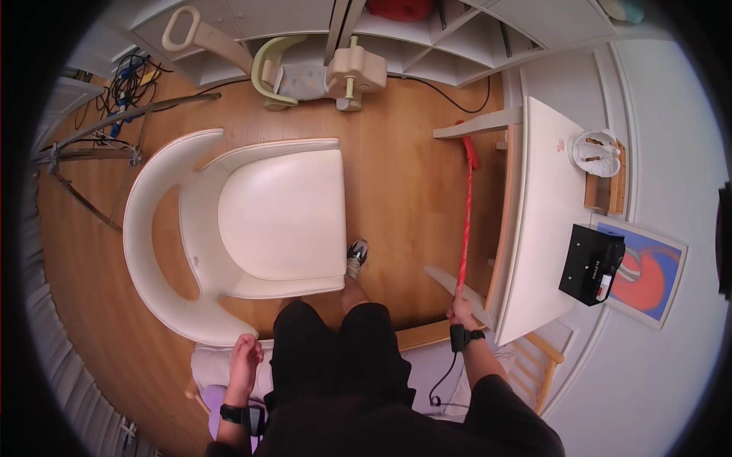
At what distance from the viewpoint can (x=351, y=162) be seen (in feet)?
3.824

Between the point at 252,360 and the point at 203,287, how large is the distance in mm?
335

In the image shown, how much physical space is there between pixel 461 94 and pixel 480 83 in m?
0.181

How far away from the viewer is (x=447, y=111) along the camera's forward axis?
1230mm

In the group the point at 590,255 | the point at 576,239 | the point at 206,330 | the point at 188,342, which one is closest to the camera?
the point at 206,330

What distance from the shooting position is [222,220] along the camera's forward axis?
0.674 meters

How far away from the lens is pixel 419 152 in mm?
1239

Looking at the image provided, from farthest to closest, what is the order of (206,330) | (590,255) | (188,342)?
(188,342) → (590,255) → (206,330)

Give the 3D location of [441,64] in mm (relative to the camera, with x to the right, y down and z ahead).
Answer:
(363, -1009, 1031)

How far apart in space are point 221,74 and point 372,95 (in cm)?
82.9

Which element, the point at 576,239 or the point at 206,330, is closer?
the point at 206,330

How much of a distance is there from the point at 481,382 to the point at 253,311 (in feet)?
4.051

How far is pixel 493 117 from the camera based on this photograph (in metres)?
0.760

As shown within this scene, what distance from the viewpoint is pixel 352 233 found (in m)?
1.303

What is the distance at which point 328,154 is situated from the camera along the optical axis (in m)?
0.716

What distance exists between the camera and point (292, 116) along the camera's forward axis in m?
1.018

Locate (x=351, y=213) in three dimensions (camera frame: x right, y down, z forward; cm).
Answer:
(-14.0, -14.7, 125.3)

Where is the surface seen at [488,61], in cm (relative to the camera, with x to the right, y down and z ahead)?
(55.2, -89.1, 81.6)

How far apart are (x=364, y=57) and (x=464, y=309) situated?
898 mm

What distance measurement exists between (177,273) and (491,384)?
143.9cm

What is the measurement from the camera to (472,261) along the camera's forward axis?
155.2 centimetres
